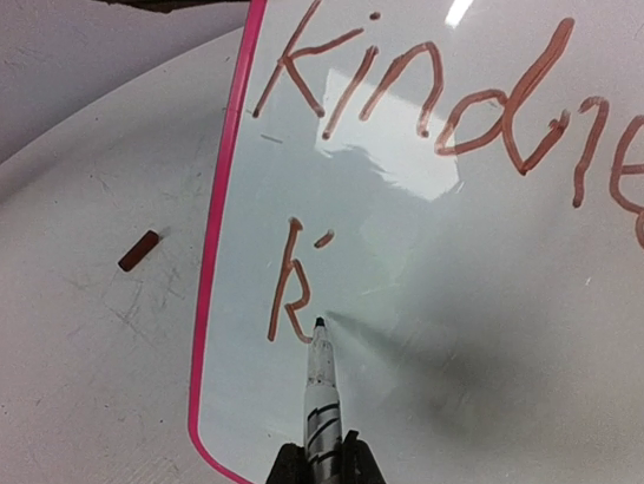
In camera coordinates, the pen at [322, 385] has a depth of 10.7cm.
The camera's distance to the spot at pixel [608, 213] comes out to 10.1cm.
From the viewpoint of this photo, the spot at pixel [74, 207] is 37.4cm away.
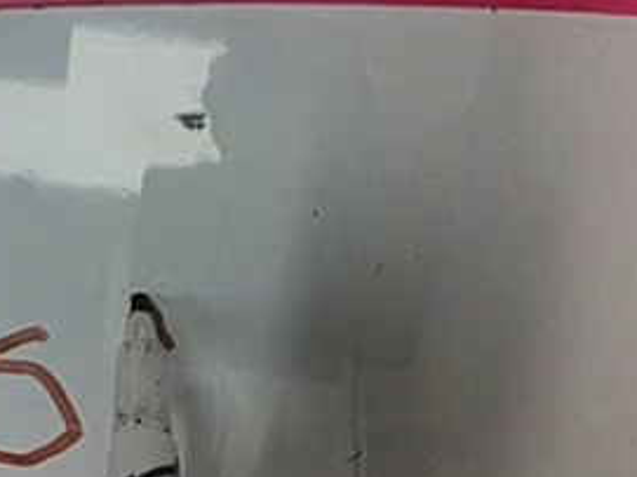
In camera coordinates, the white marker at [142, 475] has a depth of 10.4cm.
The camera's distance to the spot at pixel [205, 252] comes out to 13.7cm.
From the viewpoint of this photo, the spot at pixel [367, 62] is 12.8cm away.
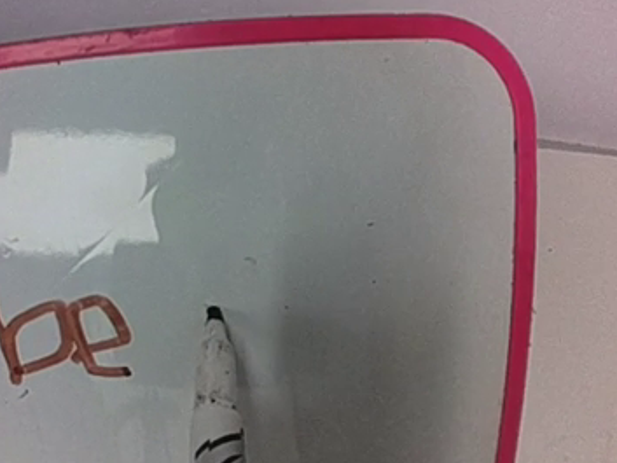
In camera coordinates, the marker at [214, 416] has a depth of 10.8cm.
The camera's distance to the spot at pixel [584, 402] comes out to 33.5cm.
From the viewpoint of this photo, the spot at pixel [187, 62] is 12.7cm away.
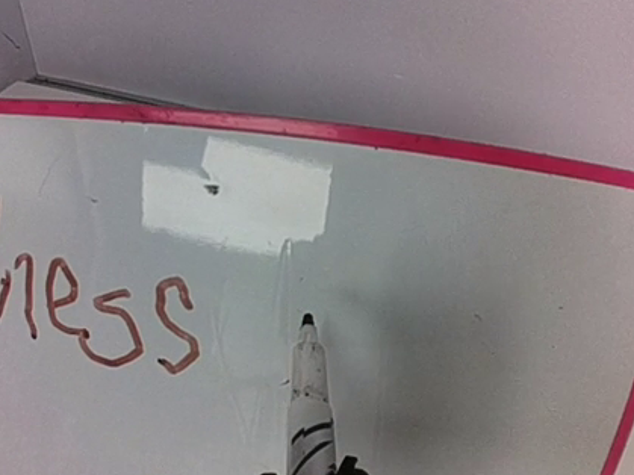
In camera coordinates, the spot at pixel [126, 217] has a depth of 16.7cm.
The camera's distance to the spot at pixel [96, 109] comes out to 16.2cm.
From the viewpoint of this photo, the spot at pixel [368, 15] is 51.5cm away.
